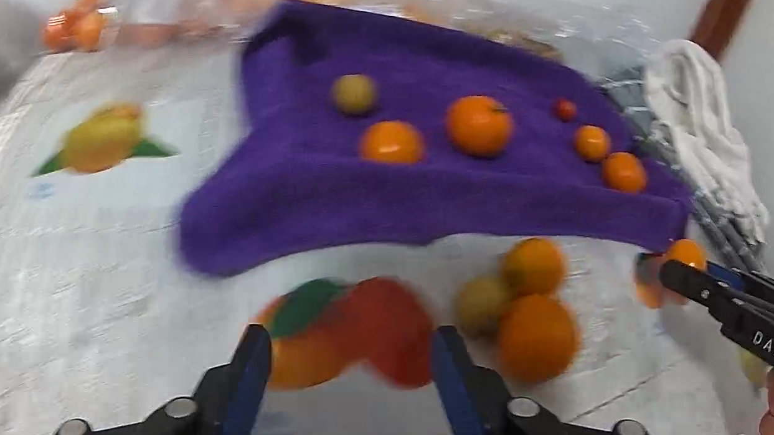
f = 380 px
What's the grasp width for the small yellow-green fruit near (355, 92)? Round it.
3 cm.
What depth does the camera see the purple towel near (296, 188) at?
Options: 16 cm | 43 cm | 26 cm | 72 cm
16 cm
the depth at the small yellow-green fruit near (355, 92)?
Options: 45 cm | 23 cm
23 cm
